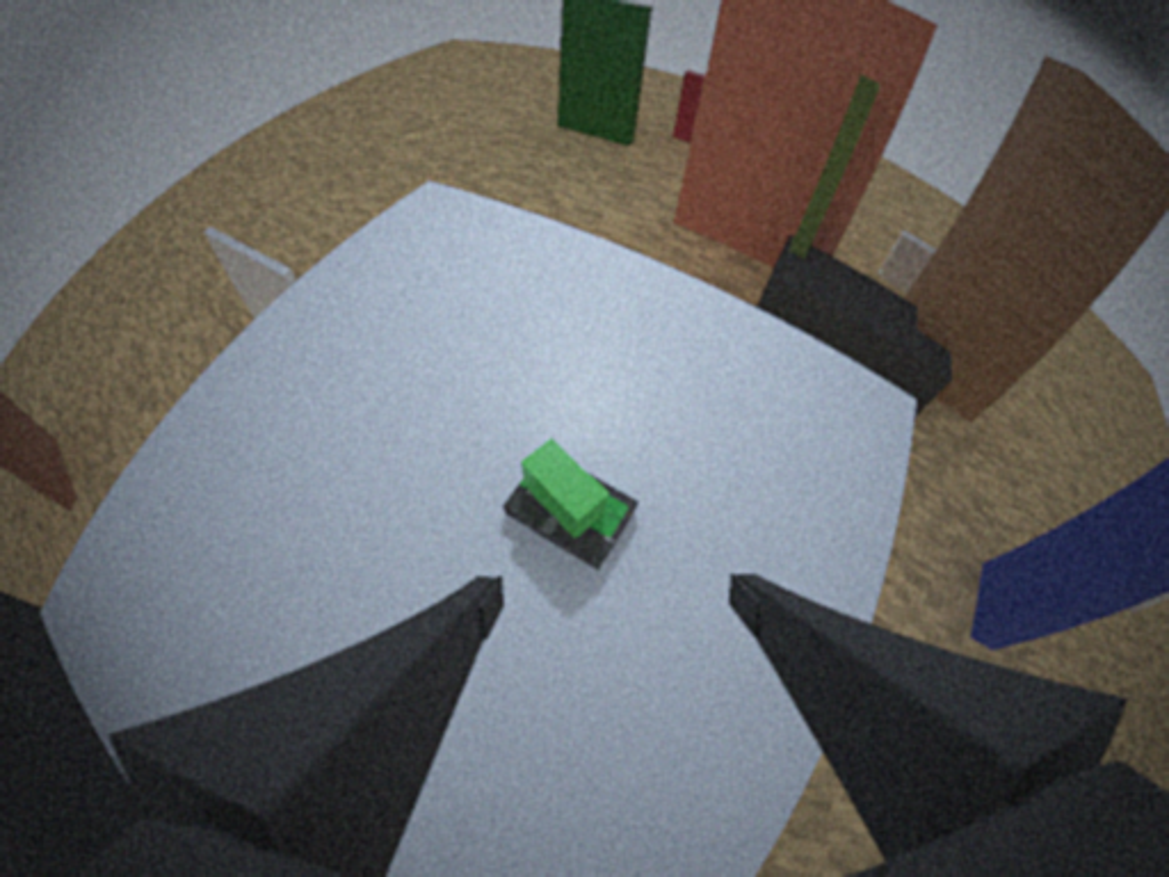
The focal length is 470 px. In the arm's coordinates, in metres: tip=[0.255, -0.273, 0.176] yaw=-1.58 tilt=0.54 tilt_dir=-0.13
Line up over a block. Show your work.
Block: pixel (562, 487)
Going straight down, the gripper lands at: (580, 644)
Error right in the picture ≈ -0.018 m
Error up in the picture ≈ 0.108 m
Picture right, in the arm's axes = (cos(yaw), sin(yaw)) = (cos(-1.58), sin(-1.58)) = (-0.009, -1.000)
Picture up, in the arm's axes = (-sin(yaw), cos(yaw)) = (1.000, -0.009)
Move = error right · picture right + error up · picture up = -0.018 · (-0.009, -1.000) + 0.108 · (1.000, -0.009) = (0.108, 0.017) m
Goal = tip + move = (0.255, -0.273) + (0.108, 0.017) = (0.363, -0.256) m
Length of the move = √(0.108² + 0.017²) = 0.109 m
Already lined up (within 0.02 m)? 0.109 ≥ 0.02, so no
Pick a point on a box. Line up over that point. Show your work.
Box: pixel (581, 544)
Going straight down, the gripper lands at: (580, 644)
Error right in the picture ≈ -0.003 m
Error up in the picture ≈ 0.078 m
Picture right, in the arm's axes = (cos(yaw), sin(yaw)) = (cos(-1.58), sin(-1.58)) = (-0.009, -1.000)
Picture up, in the arm's axes = (-sin(yaw), cos(yaw)) = (1.000, -0.009)
Move = error right · picture right + error up · picture up = -0.003 · (-0.009, -1.000) + 0.078 · (1.000, -0.009) = (0.078, 0.002) m
Goal = tip + move = (0.255, -0.273) + (0.078, 0.002) = (0.333, -0.271) m
Length of the move = √(0.078² + 0.002²) = 0.078 m
Already lined up (within 0.02 m)? 0.078 ≥ 0.02, so no
